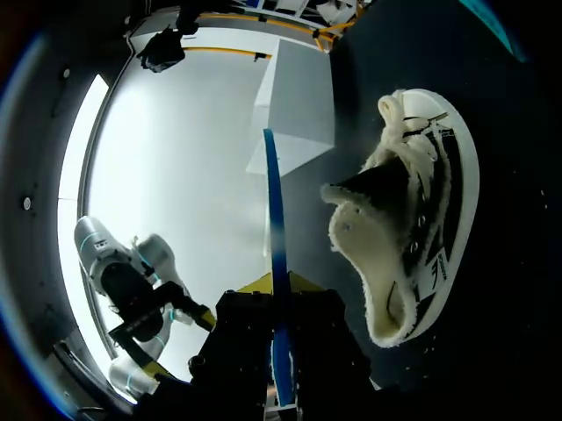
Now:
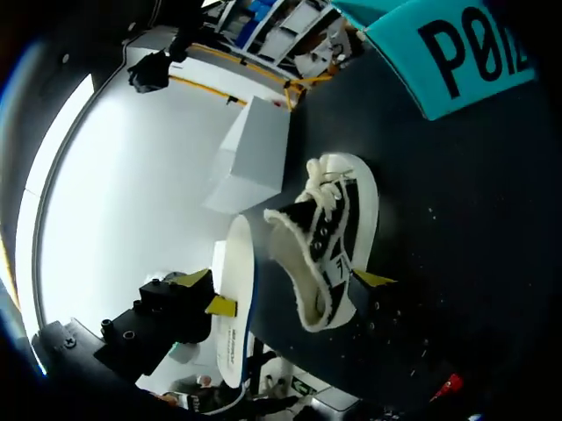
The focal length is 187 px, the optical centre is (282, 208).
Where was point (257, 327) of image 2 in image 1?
hidden
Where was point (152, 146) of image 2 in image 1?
[183, 119]
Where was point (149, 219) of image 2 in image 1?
[192, 191]
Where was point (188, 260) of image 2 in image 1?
[237, 225]
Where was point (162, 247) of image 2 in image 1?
[209, 216]
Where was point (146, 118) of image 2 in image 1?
[170, 94]
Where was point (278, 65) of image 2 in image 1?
[301, 16]
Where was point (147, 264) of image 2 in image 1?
[195, 235]
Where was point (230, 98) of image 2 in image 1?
[257, 55]
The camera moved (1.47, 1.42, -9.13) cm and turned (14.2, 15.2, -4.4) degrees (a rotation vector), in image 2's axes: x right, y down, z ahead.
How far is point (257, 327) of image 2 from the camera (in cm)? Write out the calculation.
In image 1: hidden, so can't triangulate
Estimated depth ≈ 40.1 cm
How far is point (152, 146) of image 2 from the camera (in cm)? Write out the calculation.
In image 1: (183, 119)
Lens distortion: too large to triangulate
Estimated depth ≈ 130.7 cm
